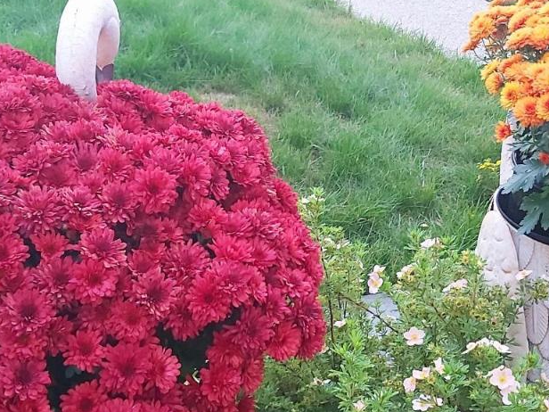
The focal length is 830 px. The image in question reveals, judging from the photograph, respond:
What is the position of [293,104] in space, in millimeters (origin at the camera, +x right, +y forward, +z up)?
(93, 4024, 490)

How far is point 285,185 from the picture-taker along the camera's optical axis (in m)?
1.68

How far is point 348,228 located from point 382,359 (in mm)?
1243

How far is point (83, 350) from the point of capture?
3.93ft

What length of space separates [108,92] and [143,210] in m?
0.45

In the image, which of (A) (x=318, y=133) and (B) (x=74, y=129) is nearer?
(B) (x=74, y=129)

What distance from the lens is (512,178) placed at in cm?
212

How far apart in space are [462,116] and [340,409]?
250 cm

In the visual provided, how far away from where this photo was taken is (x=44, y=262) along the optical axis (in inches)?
48.8

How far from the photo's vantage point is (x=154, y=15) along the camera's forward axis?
4.64 m

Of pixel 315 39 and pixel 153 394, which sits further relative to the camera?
pixel 315 39

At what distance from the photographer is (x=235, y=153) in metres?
1.58

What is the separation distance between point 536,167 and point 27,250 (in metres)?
1.30

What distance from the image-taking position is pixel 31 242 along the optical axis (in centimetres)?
130

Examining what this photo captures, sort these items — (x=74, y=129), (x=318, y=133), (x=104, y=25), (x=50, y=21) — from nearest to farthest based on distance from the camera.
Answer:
1. (x=74, y=129)
2. (x=104, y=25)
3. (x=318, y=133)
4. (x=50, y=21)

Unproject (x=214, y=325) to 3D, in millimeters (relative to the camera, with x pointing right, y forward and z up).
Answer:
(-96, 1328, -191)

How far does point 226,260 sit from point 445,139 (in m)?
2.76

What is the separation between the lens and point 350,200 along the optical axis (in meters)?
3.36

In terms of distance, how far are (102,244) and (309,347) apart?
0.40m

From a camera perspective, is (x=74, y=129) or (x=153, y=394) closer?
(x=153, y=394)

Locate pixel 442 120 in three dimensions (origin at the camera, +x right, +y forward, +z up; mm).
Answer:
(813, 4003, 411)

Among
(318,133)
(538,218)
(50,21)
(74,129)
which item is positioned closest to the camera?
(74,129)

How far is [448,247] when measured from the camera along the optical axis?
240cm
